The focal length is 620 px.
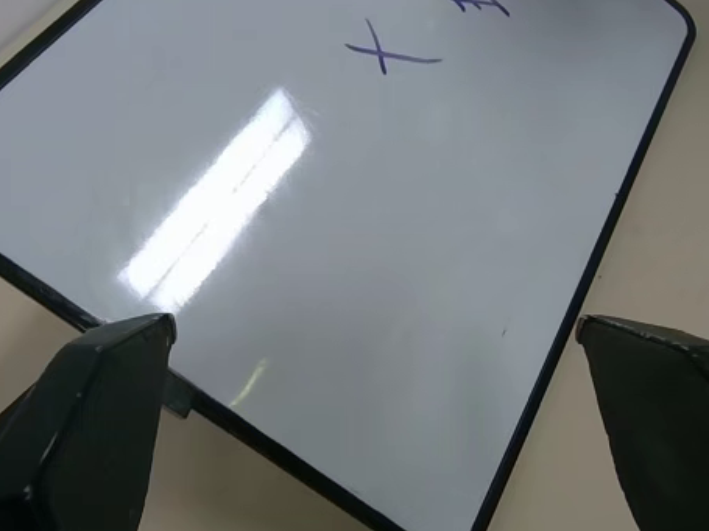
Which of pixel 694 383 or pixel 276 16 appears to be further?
pixel 276 16

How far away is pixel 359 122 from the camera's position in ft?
0.709

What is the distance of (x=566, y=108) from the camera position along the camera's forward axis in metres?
0.254

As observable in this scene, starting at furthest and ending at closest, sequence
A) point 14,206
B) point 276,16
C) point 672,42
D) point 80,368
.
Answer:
point 672,42 → point 276,16 → point 14,206 → point 80,368

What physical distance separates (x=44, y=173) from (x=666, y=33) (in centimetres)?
27.5

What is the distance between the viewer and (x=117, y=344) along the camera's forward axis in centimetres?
7.9

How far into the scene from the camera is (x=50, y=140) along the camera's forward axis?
0.174 m

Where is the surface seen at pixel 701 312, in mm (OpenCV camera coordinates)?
(130, 18, 233)

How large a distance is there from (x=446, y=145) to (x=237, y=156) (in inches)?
3.06

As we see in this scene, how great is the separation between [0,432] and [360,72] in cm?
18.7

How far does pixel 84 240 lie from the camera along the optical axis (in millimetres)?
170

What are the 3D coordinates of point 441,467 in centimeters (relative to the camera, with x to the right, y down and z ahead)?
(2.7, 6.3, 18.9)

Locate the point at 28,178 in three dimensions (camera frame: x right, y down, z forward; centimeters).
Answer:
(-9.1, -2.5, 16.9)

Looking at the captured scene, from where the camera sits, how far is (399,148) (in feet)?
0.718

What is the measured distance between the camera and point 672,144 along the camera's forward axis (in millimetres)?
266

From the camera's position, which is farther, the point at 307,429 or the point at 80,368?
the point at 307,429

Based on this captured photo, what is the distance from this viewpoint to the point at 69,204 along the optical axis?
0.171 m

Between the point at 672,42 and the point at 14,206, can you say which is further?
the point at 672,42

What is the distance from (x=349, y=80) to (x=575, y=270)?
10.8 cm

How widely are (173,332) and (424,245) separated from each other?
0.111 meters

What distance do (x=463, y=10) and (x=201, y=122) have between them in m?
0.122

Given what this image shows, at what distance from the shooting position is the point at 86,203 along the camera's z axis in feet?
0.568

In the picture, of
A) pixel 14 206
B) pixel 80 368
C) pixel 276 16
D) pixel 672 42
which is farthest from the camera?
pixel 672 42
